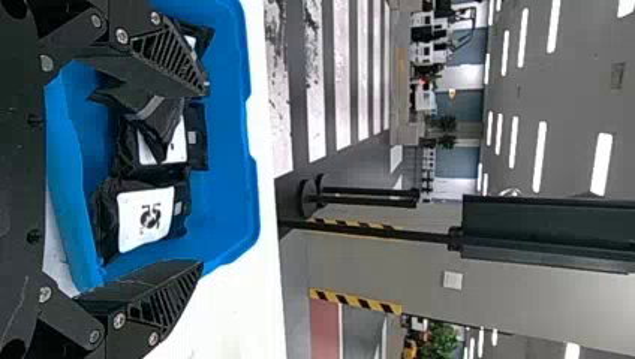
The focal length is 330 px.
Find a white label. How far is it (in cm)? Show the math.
Position in the image: (146, 205)
Opposite edges: (145, 189), (147, 243)
Apparent size = √((147 - 145)² + (243 - 189)²) = 54 px
Real size ≈ 5.6 cm
Distance = focal length × real size / apparent size = 330 × 5.6 / 54 = 34.2 cm
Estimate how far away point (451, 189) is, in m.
11.97
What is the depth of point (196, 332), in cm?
45.9
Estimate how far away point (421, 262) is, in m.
2.42
